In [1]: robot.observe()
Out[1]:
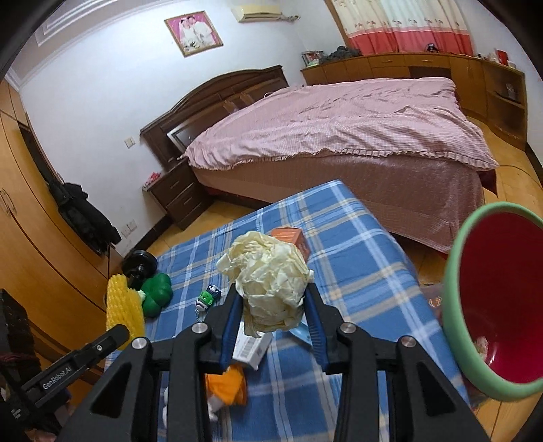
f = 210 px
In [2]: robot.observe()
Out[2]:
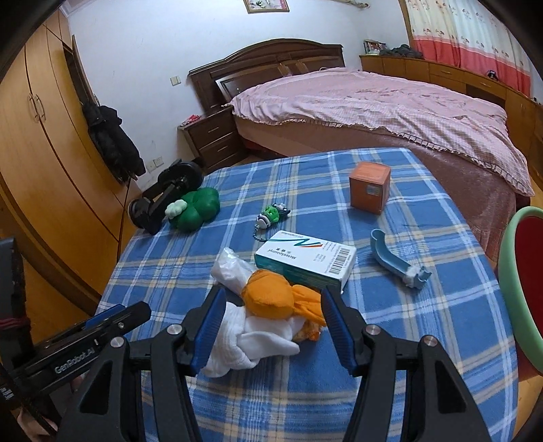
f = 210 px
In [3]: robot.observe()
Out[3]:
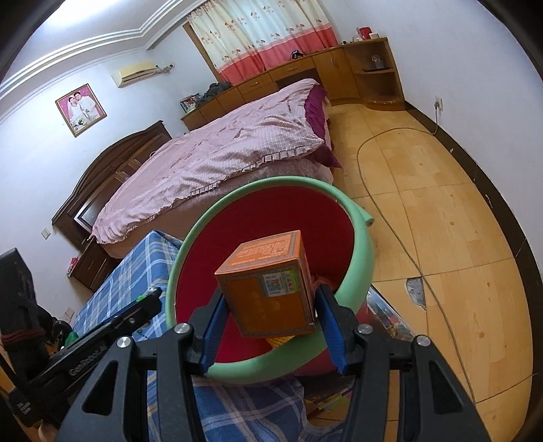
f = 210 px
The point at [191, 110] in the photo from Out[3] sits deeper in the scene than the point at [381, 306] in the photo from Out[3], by 243.4 centimetres.
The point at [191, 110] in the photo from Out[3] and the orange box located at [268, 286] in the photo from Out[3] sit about 362.8 centimetres from each other.
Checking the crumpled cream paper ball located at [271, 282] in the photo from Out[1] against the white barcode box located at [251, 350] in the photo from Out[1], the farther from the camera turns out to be the white barcode box.
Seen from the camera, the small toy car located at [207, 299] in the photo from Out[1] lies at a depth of 28.2 centimetres.
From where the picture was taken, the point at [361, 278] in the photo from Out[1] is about 22.3 centimetres away.
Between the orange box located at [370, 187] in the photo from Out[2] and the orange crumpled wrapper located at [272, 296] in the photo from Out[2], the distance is 17.3 centimetres.
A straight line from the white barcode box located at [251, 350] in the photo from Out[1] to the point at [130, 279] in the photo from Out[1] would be 32.1 centimetres long.
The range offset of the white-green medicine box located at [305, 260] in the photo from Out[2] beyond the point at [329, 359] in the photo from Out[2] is 4.1 centimetres.
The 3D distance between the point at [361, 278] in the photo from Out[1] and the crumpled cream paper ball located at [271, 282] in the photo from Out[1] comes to 16.3 centimetres.
